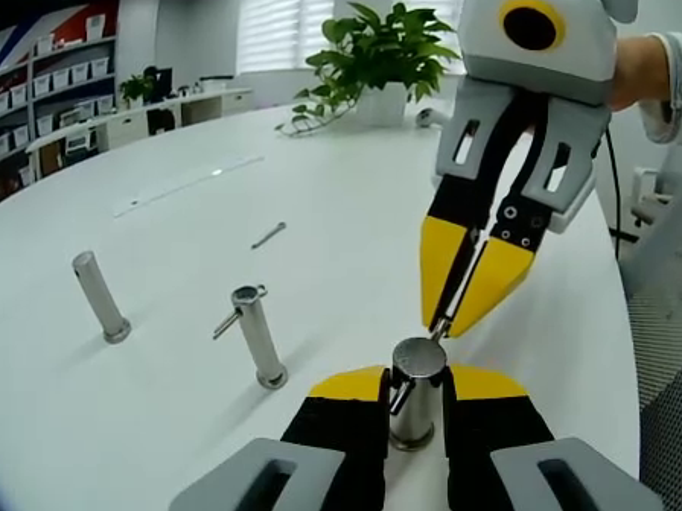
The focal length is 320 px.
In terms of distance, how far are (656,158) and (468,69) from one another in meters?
2.411

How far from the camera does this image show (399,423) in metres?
0.128

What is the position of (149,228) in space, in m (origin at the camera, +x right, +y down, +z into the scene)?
(-0.233, -0.025, 0.339)

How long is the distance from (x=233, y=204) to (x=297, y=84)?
10.488 feet

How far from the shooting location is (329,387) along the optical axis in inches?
3.81

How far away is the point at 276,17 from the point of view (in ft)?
9.540

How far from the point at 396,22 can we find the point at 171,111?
3.598 metres

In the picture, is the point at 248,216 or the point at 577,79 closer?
the point at 577,79

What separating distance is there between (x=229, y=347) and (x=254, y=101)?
3988mm

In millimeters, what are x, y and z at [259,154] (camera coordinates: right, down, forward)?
(-163, -189, 591)

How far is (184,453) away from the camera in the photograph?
0.132m

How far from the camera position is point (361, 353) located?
0.193 metres

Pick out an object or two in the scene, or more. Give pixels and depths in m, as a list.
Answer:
- held pin [417, 391]: 0.112 m

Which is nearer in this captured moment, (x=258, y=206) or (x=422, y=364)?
(x=422, y=364)

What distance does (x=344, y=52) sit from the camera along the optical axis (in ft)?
2.427

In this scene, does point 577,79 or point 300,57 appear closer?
point 577,79

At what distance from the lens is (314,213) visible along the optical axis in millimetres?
361

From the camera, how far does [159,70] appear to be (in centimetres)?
273.2
